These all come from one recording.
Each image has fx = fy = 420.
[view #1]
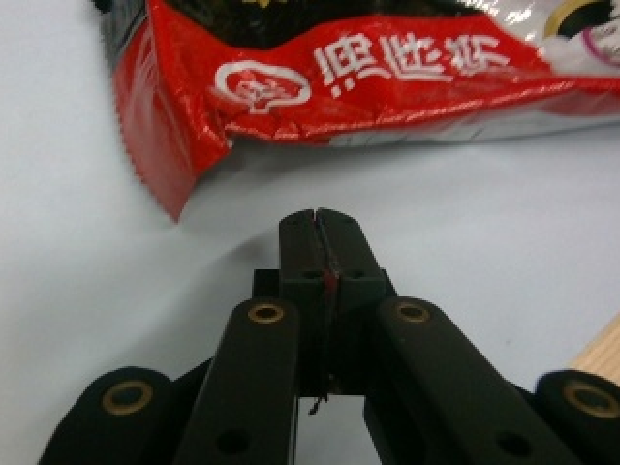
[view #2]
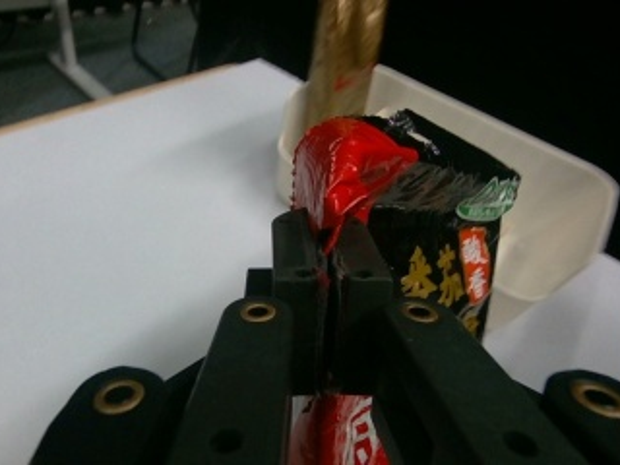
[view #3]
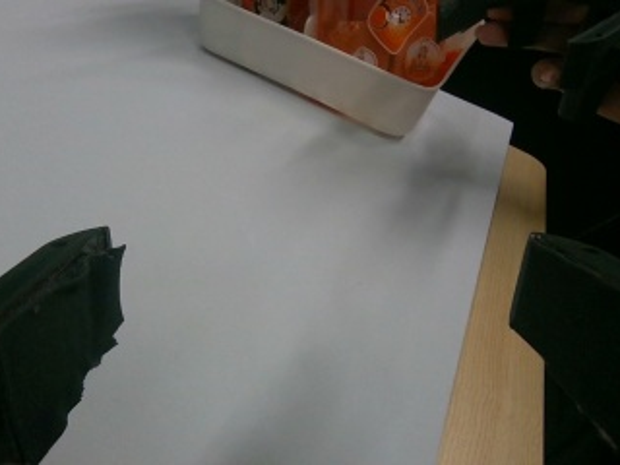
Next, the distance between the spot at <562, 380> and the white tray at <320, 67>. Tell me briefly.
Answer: Close to 0.314 m.
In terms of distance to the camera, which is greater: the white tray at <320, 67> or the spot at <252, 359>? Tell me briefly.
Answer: The more distant is the white tray at <320, 67>.
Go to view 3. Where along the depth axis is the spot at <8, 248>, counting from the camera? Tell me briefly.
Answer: Around 0.170 m.
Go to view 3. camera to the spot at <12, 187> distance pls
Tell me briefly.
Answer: 0.195 m, roughly.
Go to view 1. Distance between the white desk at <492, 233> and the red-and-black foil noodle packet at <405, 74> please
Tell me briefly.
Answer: approx 0.055 m
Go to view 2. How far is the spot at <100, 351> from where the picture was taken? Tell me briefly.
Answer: Estimated at 0.240 m.
